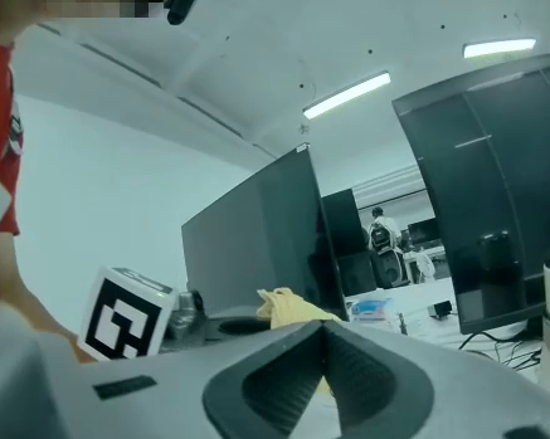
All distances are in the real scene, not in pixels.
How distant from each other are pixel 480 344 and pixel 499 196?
1.013 feet

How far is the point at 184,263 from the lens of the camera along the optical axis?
1893mm

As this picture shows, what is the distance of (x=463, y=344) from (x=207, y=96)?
352.6 centimetres

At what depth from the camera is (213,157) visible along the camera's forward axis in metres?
2.553

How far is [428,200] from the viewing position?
2706 mm

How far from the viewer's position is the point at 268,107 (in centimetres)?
294.6

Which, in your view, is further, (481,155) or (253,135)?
(253,135)

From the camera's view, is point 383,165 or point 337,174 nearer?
point 383,165

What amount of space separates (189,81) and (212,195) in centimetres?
168.5

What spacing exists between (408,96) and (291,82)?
2.901 metres

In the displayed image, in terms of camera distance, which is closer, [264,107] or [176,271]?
[176,271]

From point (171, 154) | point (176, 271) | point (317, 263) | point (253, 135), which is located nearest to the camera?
point (317, 263)

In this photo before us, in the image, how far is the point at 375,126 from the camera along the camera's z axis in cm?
309.7

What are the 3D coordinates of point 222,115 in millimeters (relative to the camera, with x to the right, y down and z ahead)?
(-927, -1706, 2997)

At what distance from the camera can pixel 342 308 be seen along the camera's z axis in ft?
0.922

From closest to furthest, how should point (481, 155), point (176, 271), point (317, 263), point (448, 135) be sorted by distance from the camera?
1. point (481, 155)
2. point (448, 135)
3. point (317, 263)
4. point (176, 271)

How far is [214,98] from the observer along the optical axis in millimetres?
2710

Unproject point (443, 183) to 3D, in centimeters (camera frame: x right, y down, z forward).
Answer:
(22.4, -5.4, 19.0)

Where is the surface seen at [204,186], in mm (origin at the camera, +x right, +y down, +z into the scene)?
(-865, -395, 2338)

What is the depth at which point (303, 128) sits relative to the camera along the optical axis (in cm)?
277.3

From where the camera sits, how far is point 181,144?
7.379ft

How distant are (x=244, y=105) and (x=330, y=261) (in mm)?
3259

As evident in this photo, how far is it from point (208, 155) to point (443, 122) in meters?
2.666
